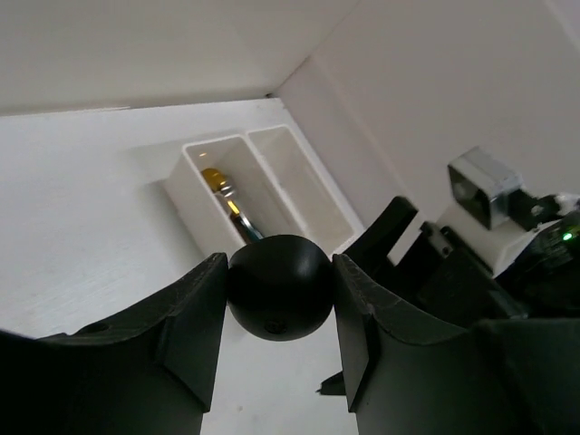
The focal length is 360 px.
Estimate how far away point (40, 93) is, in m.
0.456
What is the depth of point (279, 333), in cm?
14.0
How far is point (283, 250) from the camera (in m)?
0.138
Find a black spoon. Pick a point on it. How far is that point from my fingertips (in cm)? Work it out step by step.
Where the fingertips would meet: at (278, 261), depth ≈ 14.9 cm
Black spoon: at (277, 288), depth ≈ 13.1 cm
Forward = object depth - fingertip depth = 13.1 - 14.9 = -1.8 cm
Right of the fingertips ≈ 0.0 cm
Down from the fingertips ≈ 0.8 cm
Total distance = √(forward² + right² + down²) = √((-1.8)² + 0.0² + 0.8²) = 2.0 cm
